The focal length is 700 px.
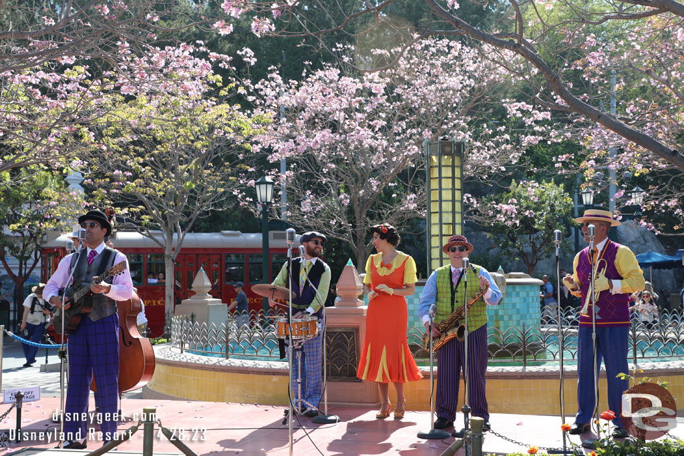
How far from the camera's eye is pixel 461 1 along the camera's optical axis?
32.5 metres

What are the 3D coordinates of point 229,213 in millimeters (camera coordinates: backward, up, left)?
(-32281, 673, 5155)

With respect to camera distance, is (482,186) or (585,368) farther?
(482,186)

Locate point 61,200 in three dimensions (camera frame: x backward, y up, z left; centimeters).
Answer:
(-2127, 83, 846)

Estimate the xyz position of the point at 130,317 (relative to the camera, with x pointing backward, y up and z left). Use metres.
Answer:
(-7.18, -0.91, 2.15)

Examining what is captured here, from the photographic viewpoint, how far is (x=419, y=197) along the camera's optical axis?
20.6m

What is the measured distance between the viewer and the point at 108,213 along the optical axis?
315 inches

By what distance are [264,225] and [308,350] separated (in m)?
9.06

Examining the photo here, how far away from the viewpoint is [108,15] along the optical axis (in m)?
8.80

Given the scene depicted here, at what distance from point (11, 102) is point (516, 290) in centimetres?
826

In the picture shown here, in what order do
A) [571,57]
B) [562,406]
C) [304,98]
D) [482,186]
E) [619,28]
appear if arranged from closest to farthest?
1. [562,406]
2. [619,28]
3. [304,98]
4. [571,57]
5. [482,186]

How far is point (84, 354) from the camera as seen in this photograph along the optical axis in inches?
249

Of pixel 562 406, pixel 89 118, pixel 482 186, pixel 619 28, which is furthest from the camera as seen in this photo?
pixel 482 186

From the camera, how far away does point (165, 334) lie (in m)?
18.5

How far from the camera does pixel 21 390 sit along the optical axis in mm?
7008

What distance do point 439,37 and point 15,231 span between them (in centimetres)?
1608

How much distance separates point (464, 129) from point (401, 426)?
17775mm

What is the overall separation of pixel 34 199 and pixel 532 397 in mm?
19301

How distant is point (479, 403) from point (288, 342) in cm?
218

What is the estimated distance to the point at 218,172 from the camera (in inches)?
837

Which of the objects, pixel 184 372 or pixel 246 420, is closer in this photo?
pixel 246 420

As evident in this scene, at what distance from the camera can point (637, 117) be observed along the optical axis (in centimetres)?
886
